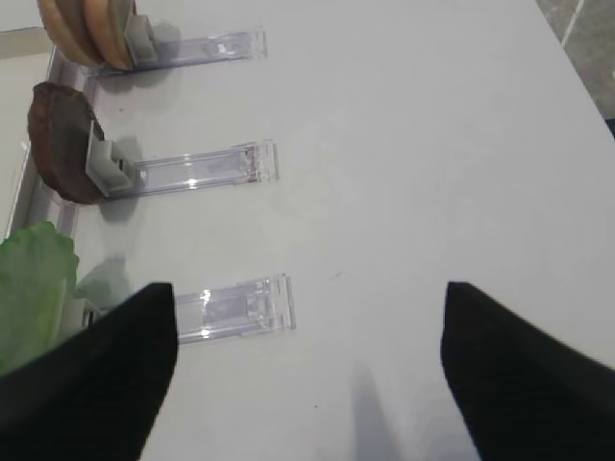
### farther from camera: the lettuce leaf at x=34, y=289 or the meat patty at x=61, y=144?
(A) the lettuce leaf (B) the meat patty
B

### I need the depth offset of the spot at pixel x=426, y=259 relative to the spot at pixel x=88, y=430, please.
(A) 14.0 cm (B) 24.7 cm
B

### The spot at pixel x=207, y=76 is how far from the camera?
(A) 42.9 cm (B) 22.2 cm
A

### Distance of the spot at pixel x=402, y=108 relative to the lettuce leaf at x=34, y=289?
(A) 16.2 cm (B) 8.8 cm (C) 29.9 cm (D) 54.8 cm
C

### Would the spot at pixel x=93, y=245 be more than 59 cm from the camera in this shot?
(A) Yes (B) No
B

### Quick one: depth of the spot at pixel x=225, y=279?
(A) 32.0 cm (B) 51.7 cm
A

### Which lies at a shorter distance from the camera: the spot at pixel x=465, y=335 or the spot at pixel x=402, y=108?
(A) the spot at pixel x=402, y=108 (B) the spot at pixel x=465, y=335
B

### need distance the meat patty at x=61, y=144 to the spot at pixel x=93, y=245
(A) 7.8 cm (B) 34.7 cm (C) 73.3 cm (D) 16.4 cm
A

